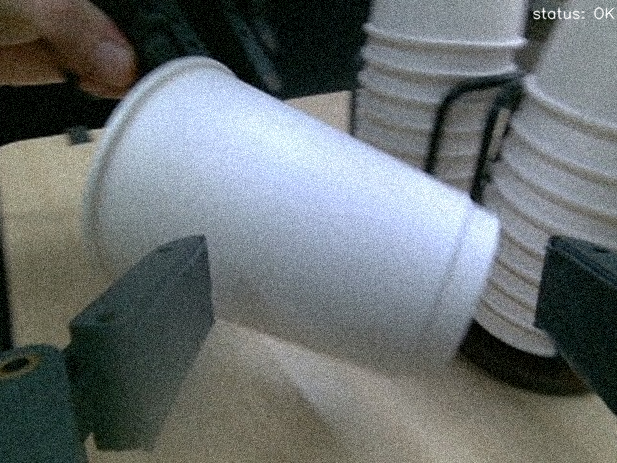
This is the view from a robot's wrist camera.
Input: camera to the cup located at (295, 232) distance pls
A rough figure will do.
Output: The cup located at (295, 232) sits about 0.12 meters away.
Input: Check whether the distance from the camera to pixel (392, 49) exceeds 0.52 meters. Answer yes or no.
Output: No
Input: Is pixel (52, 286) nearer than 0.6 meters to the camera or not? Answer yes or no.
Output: Yes
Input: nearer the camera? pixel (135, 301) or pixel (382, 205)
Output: Looks like pixel (135, 301).
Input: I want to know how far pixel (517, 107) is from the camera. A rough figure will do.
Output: Close to 0.19 meters.
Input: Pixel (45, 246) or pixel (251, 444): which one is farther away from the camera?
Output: The farther one is pixel (45, 246).
